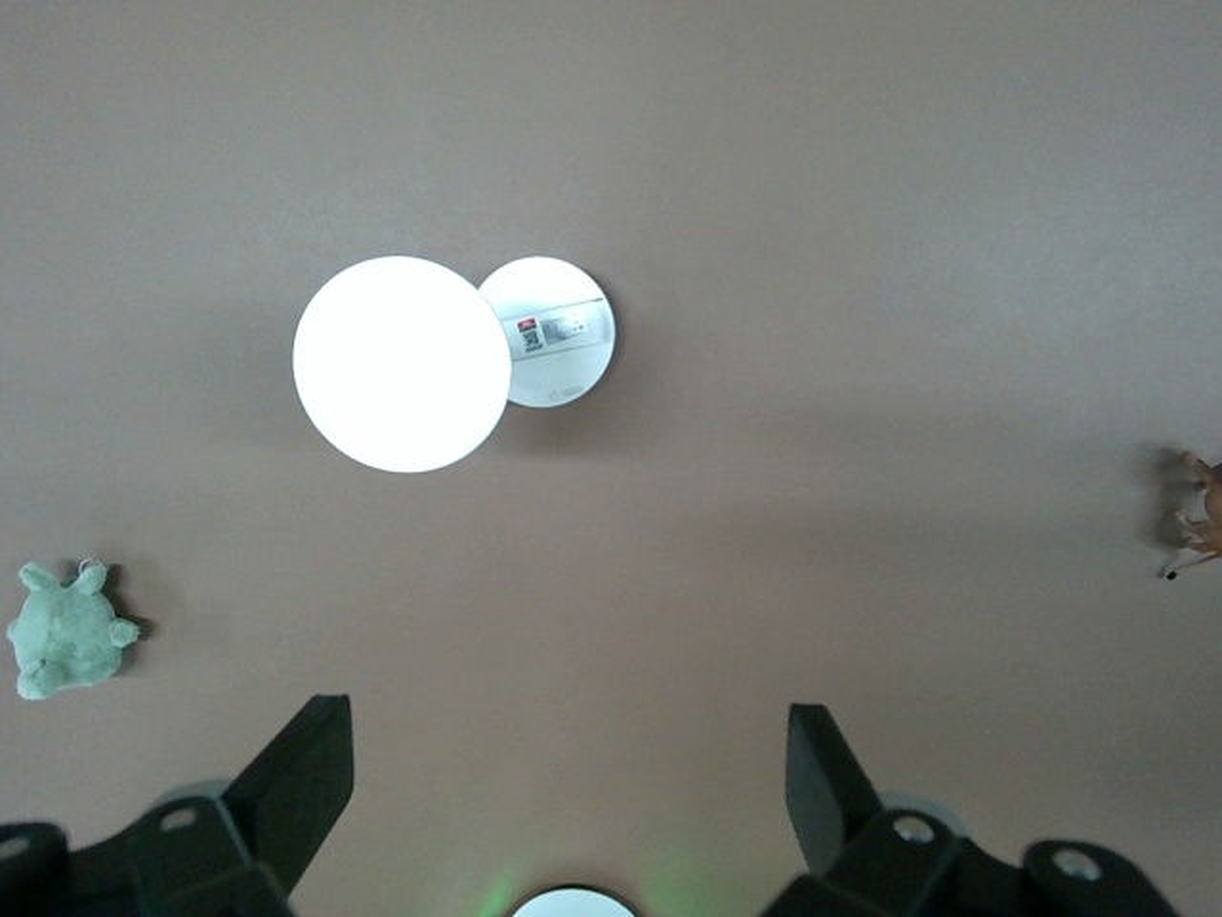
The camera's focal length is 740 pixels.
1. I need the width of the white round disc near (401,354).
Around 4.5 in
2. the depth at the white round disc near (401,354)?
Around 15.8 in
